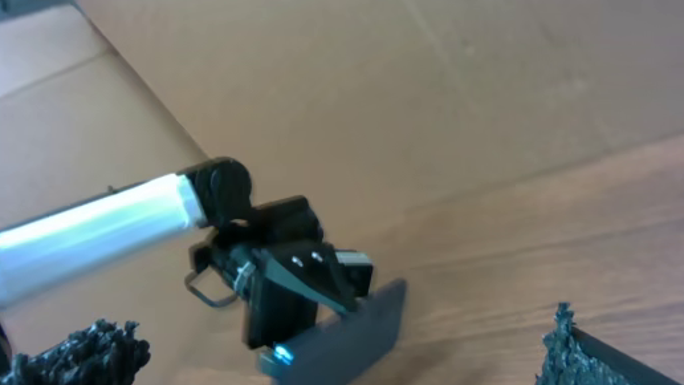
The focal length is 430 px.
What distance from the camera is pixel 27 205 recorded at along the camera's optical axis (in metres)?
0.873

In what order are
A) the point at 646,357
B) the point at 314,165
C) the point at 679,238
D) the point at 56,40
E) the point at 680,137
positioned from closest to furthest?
the point at 646,357, the point at 679,238, the point at 680,137, the point at 314,165, the point at 56,40

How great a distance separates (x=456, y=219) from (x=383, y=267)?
0.149m

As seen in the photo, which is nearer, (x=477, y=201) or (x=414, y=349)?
(x=414, y=349)

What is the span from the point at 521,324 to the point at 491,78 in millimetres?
338

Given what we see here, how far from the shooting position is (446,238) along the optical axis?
695 mm

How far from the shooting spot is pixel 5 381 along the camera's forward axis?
6.5cm

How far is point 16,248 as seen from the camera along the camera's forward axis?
340mm

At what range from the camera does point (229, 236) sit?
454 mm

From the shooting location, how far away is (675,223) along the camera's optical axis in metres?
0.442

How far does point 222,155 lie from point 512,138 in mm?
695

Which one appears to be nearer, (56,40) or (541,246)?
(541,246)

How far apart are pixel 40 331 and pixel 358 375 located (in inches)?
30.29

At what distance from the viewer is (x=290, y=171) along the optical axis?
0.968m

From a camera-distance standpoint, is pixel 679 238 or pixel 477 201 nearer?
pixel 679 238

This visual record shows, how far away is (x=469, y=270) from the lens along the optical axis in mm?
597

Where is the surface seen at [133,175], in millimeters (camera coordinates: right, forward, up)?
(-501, 1031, 40)

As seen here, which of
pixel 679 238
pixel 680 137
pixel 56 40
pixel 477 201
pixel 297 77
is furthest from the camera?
pixel 56 40

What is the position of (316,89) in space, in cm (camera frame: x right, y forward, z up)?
(-4.7, 78.0, 18.6)

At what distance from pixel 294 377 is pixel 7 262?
0.798 feet

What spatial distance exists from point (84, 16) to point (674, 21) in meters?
1.198

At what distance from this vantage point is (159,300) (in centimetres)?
99.8

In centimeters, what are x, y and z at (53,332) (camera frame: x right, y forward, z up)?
(-57.2, 85.0, -27.8)
